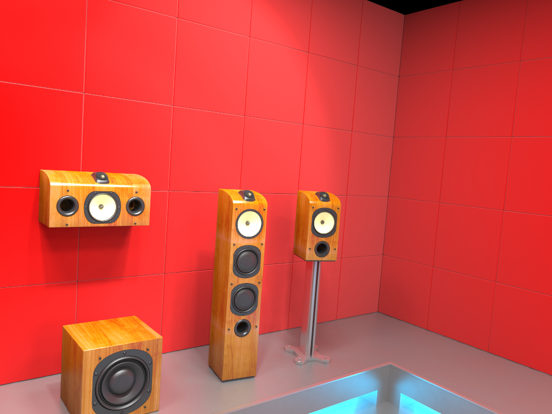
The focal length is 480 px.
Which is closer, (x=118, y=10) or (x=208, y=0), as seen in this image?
(x=118, y=10)

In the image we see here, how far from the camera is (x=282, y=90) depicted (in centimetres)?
326

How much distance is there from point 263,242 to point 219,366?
0.73 m

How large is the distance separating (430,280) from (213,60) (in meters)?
2.30

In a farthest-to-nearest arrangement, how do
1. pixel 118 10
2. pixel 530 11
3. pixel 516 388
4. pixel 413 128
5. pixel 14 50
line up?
pixel 413 128
pixel 530 11
pixel 516 388
pixel 118 10
pixel 14 50

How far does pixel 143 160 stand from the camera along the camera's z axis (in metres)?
2.72

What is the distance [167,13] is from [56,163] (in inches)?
41.3

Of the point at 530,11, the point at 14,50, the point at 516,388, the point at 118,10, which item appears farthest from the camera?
the point at 530,11

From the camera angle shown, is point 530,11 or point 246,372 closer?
point 246,372

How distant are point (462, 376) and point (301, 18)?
8.35 ft

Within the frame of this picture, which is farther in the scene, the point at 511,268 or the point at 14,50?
the point at 511,268

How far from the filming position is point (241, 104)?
10.1 ft

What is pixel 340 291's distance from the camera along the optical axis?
12.6 ft

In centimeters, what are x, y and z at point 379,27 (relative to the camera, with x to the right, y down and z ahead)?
(81, -141, 376)

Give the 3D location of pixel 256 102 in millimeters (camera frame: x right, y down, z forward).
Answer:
(-126, -686, 3143)

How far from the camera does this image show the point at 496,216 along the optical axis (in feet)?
10.8

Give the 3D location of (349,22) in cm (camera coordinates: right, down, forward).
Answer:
(55, -138, 356)

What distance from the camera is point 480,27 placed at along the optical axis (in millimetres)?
3399

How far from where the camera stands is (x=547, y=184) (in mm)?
3036

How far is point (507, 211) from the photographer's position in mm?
3242

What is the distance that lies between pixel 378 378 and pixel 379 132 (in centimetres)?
192

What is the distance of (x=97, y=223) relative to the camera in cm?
238

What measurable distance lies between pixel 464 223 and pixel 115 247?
2.42m
